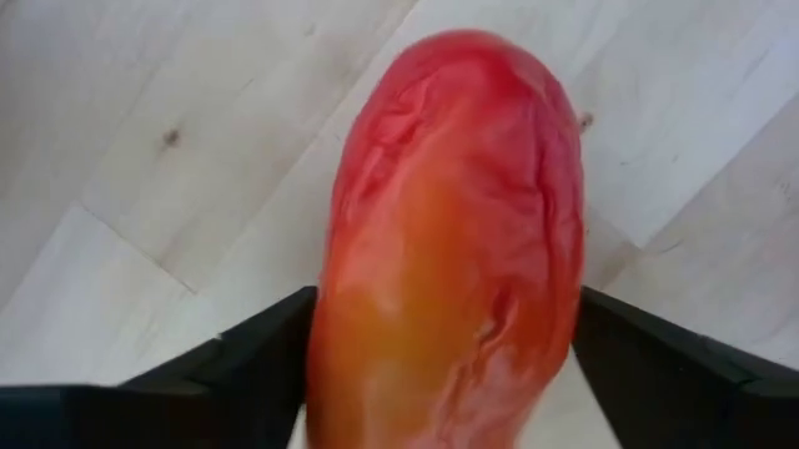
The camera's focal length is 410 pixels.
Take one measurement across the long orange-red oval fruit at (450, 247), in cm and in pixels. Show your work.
Real span ~ 5.2 cm
Edge pixels: (330, 229), (580, 268)
Apparent span = sqrt((580 - 330)**2 + (268 - 229)**2) = 253 px
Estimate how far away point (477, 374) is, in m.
0.076
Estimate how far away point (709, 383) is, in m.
0.061
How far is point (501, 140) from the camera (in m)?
0.072
